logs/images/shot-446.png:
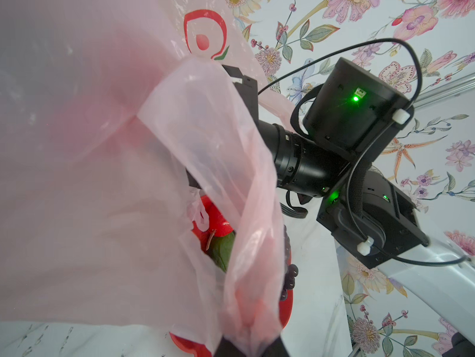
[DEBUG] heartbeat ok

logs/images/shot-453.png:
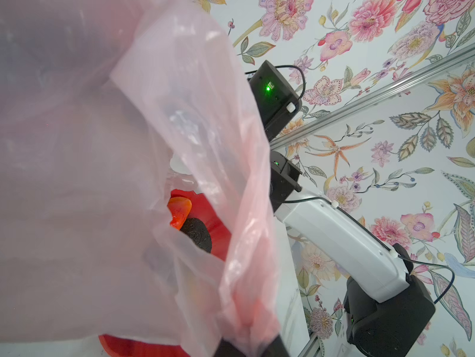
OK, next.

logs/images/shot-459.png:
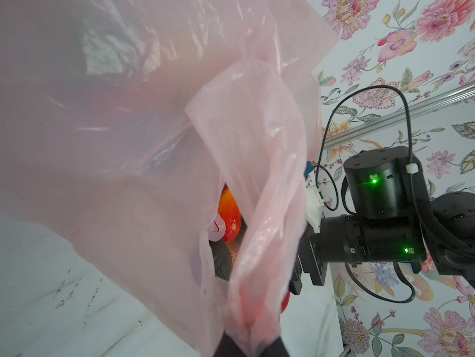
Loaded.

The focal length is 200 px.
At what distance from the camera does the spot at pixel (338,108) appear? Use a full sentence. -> The image puts the spot at pixel (338,108) at a depth of 0.764 meters.
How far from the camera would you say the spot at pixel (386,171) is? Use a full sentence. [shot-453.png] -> The spot at pixel (386,171) lies at roughly 0.705 meters from the camera.
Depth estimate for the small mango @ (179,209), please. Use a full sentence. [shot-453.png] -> The distance between the lens and the small mango @ (179,209) is 0.310 meters.
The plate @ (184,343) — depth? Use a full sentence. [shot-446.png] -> The depth of the plate @ (184,343) is 0.232 meters.
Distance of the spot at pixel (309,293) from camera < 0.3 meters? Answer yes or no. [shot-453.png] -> No.
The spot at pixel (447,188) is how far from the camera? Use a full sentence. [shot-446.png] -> The range from the camera to the spot at pixel (447,188) is 0.589 meters.
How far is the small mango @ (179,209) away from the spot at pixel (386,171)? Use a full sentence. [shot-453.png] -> The estimated distance from the spot at pixel (386,171) to the small mango @ (179,209) is 0.757 meters.
